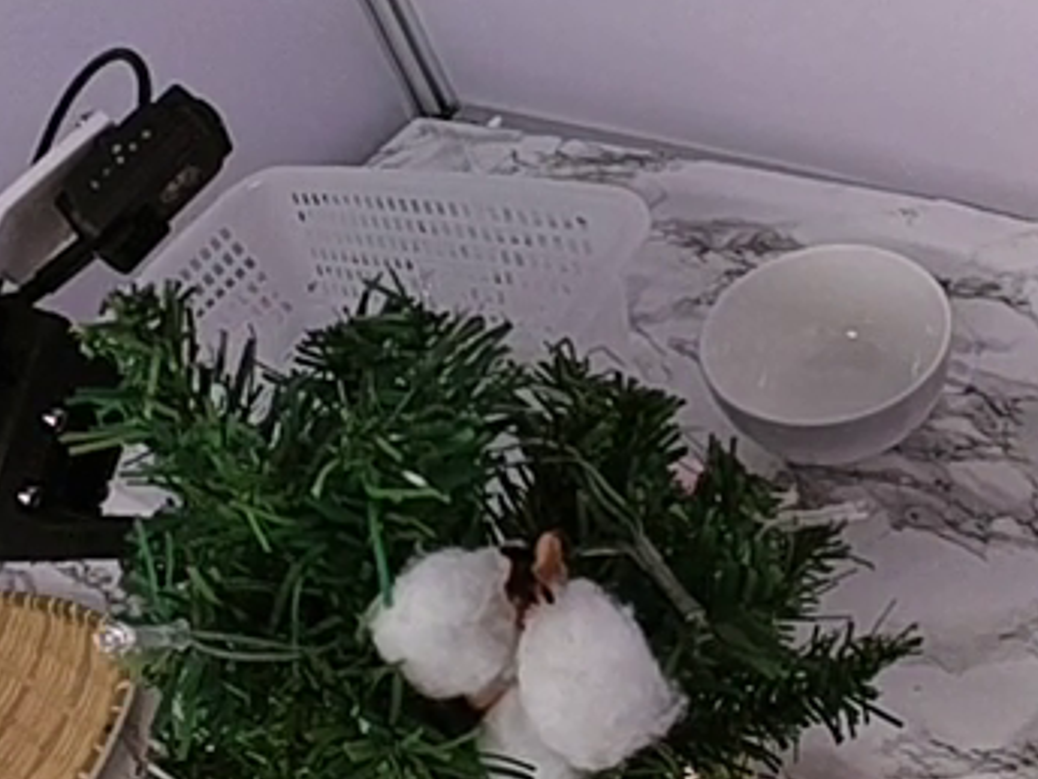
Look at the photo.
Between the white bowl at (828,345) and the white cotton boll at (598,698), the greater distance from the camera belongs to the white bowl.
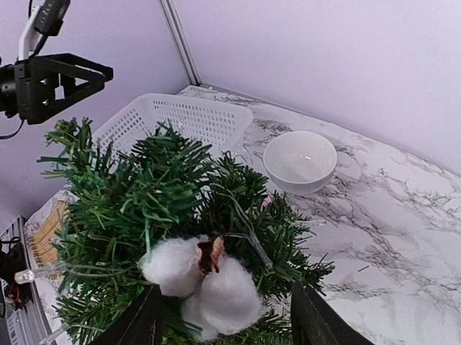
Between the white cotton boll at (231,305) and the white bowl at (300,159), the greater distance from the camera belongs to the white bowl.
